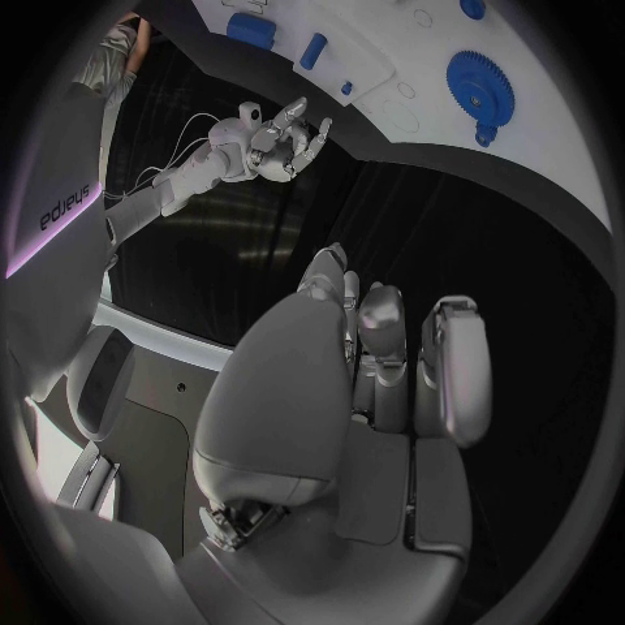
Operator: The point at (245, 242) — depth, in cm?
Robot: 95.9 cm
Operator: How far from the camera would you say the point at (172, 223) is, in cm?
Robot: 79.0 cm
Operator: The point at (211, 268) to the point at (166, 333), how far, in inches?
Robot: 26.9 in
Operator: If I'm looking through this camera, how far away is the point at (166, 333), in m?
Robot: 1.126 m
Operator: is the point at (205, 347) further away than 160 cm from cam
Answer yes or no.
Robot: No
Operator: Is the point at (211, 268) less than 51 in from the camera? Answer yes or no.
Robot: Yes
